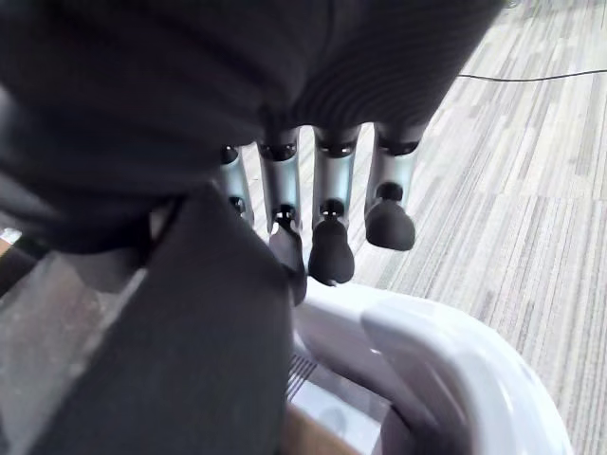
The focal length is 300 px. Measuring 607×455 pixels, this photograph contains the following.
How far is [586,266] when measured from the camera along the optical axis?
57.1 cm

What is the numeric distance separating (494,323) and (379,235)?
0.603m

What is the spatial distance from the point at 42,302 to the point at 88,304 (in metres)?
0.024

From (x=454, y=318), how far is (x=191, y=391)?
0.139 meters

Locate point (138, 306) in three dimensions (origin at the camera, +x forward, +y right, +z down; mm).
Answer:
(57, -28, 12)

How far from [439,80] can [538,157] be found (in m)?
0.946

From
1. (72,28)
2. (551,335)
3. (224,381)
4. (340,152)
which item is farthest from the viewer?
(551,335)

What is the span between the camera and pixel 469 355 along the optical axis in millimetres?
138

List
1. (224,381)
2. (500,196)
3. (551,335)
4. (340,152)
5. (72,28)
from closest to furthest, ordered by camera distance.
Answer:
(72,28)
(224,381)
(340,152)
(551,335)
(500,196)

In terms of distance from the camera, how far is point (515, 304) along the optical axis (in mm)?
582

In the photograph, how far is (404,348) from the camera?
169mm

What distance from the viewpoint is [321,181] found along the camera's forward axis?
129 millimetres

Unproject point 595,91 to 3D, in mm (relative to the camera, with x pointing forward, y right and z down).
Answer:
(836, 875, -430)

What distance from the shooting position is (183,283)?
6.4 centimetres

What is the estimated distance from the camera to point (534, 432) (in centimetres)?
11.3

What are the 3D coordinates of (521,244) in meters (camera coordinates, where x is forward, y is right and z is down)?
(0.651, 0.503, 0.005)

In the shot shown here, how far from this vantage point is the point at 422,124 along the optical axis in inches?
3.61

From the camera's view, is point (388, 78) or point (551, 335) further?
point (551, 335)

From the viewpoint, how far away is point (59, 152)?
51 mm

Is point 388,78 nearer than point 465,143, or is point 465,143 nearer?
point 388,78

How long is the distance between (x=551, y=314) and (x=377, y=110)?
0.676m

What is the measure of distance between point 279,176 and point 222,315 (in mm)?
74

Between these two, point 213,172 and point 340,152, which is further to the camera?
point 340,152
